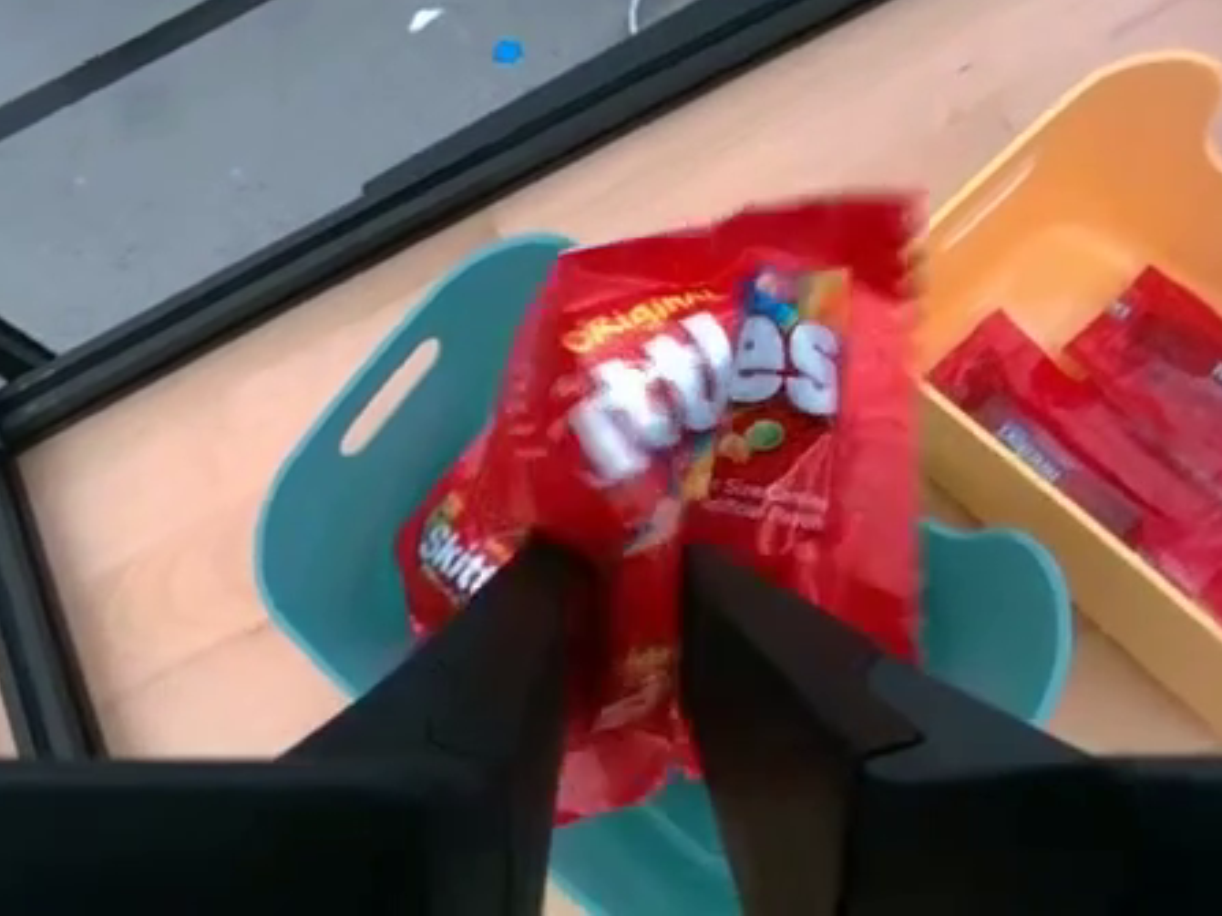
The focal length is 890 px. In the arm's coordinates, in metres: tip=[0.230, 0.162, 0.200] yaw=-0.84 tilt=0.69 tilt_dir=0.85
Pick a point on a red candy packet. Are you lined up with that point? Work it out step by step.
Red candy packet: at (586, 466)
Where the gripper would land, going straight down: (625, 586)
Offset right in the picture ≈ -0.003 m
Offset up in the picture ≈ 0.010 m
Picture right, in the arm's axes = (cos(yaw), sin(yaw)) = (cos(-0.84), sin(-0.84)) = (0.667, -0.745)
Picture up, in the arm's axes = (-sin(yaw), cos(yaw)) = (0.745, 0.667)
Move = offset right · picture right + offset up · picture up = -0.003 · (0.667, -0.745) + 0.010 · (0.745, 0.667) = (0.005, 0.009) m
Target = tip + move = (0.230, 0.162) + (0.005, 0.009) = (0.235, 0.171) m
Length of the move = √(0.005² + 0.009²) = 0.010 m
Lined up (within 0.02 m)? 0.010 < 0.02, so yes
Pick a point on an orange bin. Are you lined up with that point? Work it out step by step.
Orange bin: at (1111, 195)
Where the gripper would land, going straight down: (625, 586)
Offset right in the picture ≈ 0.176 m
Offset up in the picture ≈ 0.165 m
Picture right, in the arm's axes = (cos(yaw), sin(yaw)) = (cos(-0.84), sin(-0.84)) = (0.667, -0.745)
Picture up, in the arm's axes = (-sin(yaw), cos(yaw)) = (0.745, 0.667)
Move = offset right · picture right + offset up · picture up = 0.176 · (0.667, -0.745) + 0.165 · (0.745, 0.667) = (0.240, -0.021) m
Target = tip + move = (0.230, 0.162) + (0.240, -0.021) = (0.470, 0.141) m
Length of the move = √(0.240² + (-0.021)²) = 0.241 m
Lined up (within 0.02 m)? 0.241 ≥ 0.02, so no
